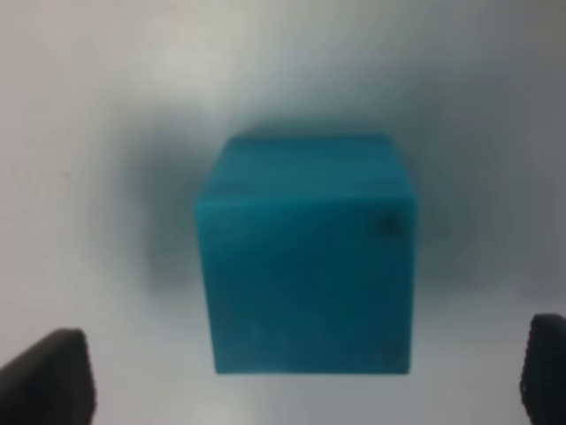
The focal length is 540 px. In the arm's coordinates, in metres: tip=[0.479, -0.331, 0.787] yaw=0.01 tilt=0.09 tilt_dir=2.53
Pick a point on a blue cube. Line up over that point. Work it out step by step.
Blue cube: pixel (305, 257)
Where the gripper would land: (296, 347)
Gap right in the picture ≈ 0.001 m
Gap up in the picture ≈ 0.028 m
Picture right, in the arm's axes = (cos(yaw), sin(yaw)) = (cos(0.01), sin(0.01)) = (1.000, 0.010)
Picture up, in the arm's axes = (-sin(yaw), cos(yaw)) = (-0.010, 1.000)
Move = gap right × picture right + gap up × picture up = 0.001 × (1.000, 0.010) + 0.028 × (-0.010, 1.000) = (0.001, 0.028) m
Goal = tip + move = (0.479, -0.331) + (0.001, 0.028) = (0.480, -0.303) m
Length of the move = √(0.001² + 0.028²) = 0.028 m
Lined up before moving (within 0.02 m)? 0.028 ≥ 0.02, so no
